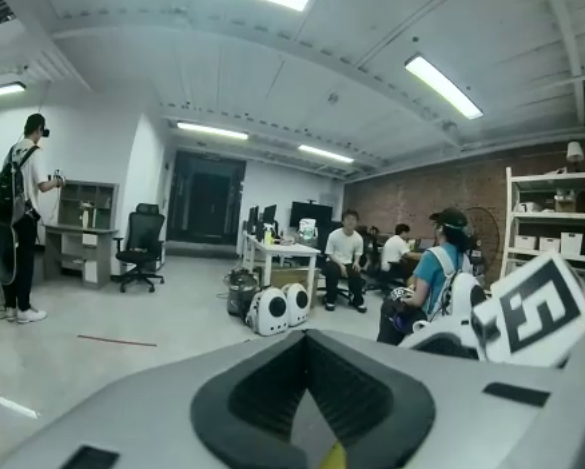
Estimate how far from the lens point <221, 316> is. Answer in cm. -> 196.1
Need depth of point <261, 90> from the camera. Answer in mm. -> 2428
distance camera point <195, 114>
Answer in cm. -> 301.4
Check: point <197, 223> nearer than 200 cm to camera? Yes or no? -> No
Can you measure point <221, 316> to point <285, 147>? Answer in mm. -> 3641
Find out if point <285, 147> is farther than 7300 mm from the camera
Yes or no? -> No
